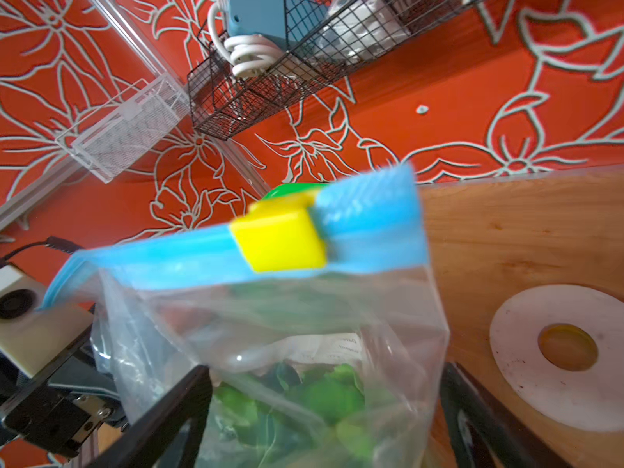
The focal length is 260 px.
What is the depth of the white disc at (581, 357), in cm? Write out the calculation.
Physical size ≈ 12.0 cm
Edge pixels: (549, 417), (614, 298)
Size in pixels = √((614 − 549)² + (417 − 298)²) = 136 px
Depth = focal length × physical size / size in pixels = 260 × 12.0 / 136 = 22.9 cm
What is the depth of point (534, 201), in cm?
36.7
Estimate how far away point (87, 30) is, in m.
0.64
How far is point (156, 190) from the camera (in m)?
0.74
